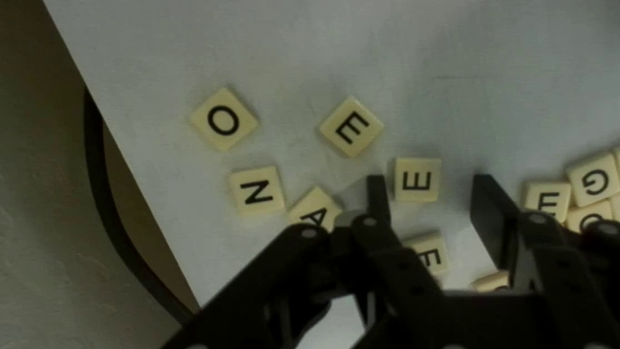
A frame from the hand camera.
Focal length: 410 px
If the camera photo were rotated 360 degrees, which side of the small tile near (351,127) would the letter block near (255,184) appear on: left or right? -> left
To get the small tile near (351,127) sliding toward the letter block near (255,184), which side of it do I hit, left or right, camera view? -> right
